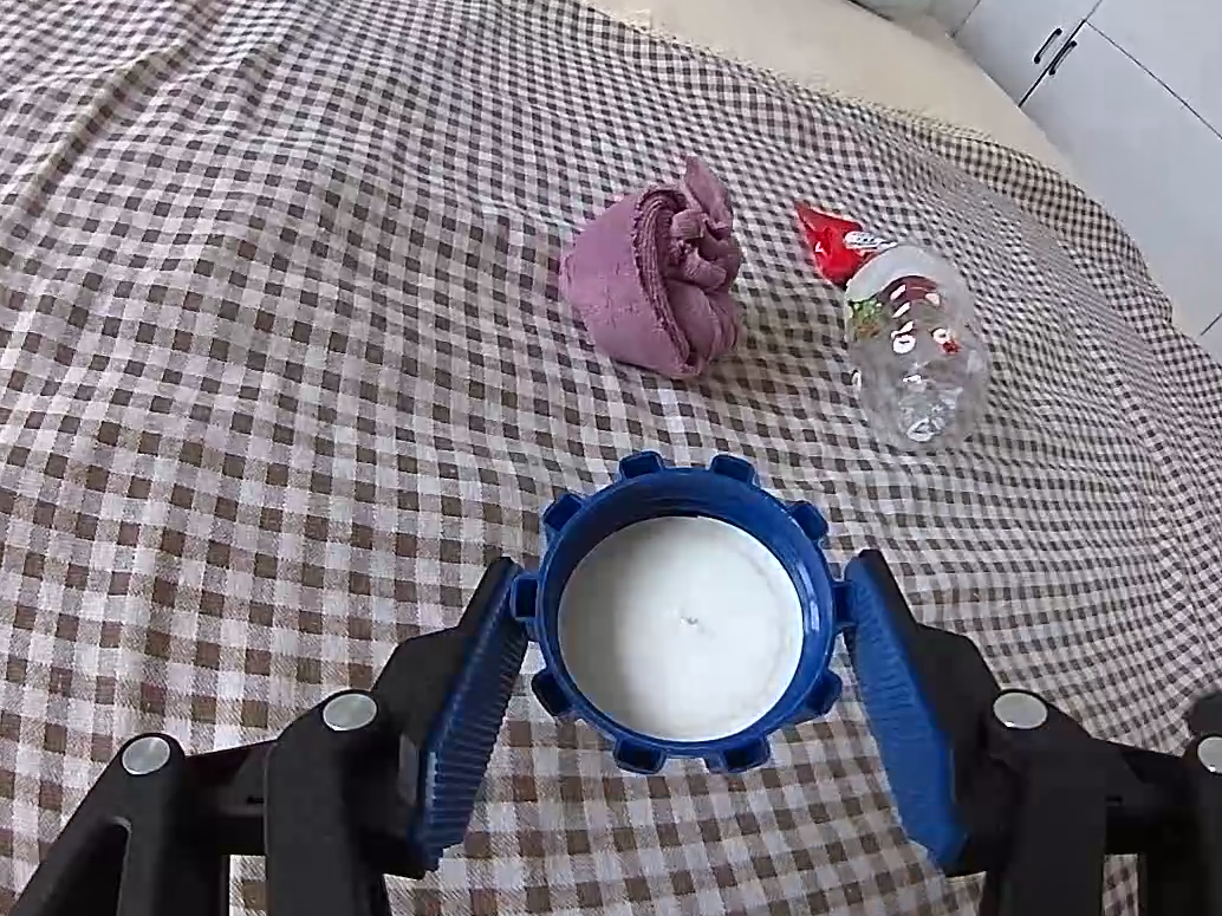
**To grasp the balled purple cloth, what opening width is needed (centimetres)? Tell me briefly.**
Roughly 6.9 cm.

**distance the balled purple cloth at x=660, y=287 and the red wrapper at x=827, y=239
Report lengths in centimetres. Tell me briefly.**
Best guess: 17.9 cm.

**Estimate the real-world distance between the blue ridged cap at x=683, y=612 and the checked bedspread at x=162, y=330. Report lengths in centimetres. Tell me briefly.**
Around 17.3 cm.

